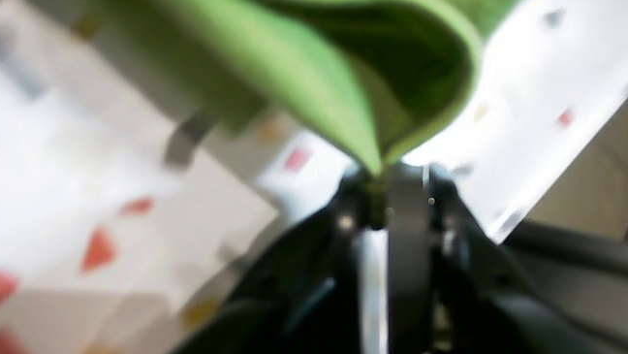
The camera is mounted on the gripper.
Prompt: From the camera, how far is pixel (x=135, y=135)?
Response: 120 millimeters, roughly.

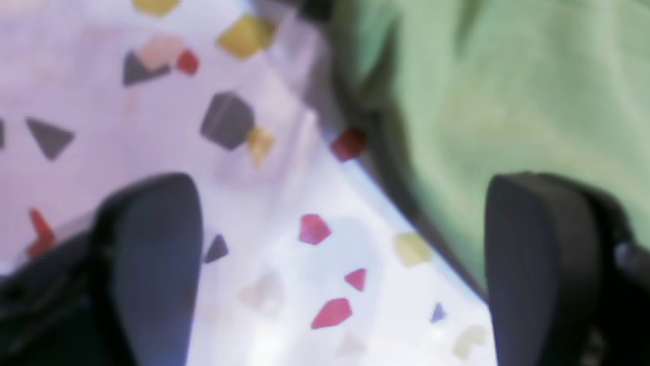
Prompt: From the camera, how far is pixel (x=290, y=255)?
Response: 147 millimeters, roughly.

